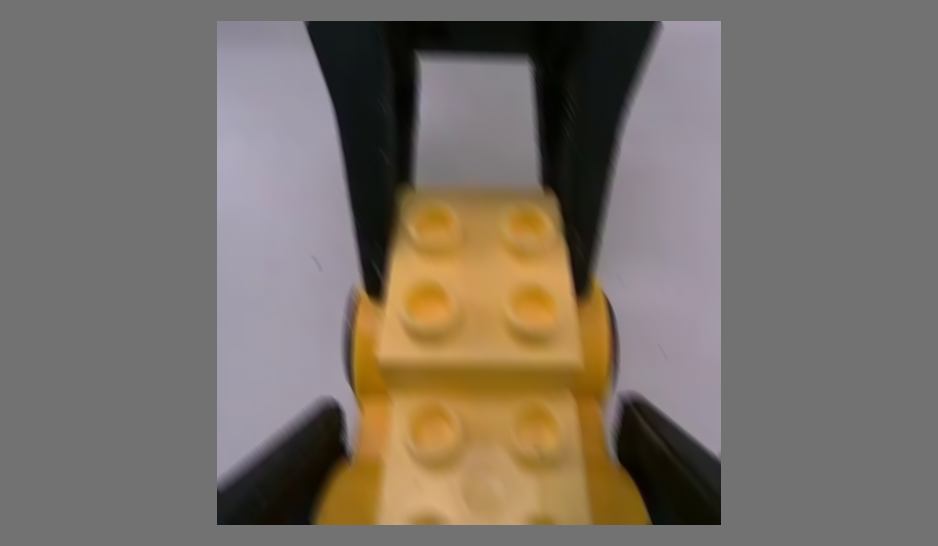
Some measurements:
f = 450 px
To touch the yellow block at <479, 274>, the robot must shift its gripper 1 millimeter left, 36 millimeters up and 0 millimeters forward.
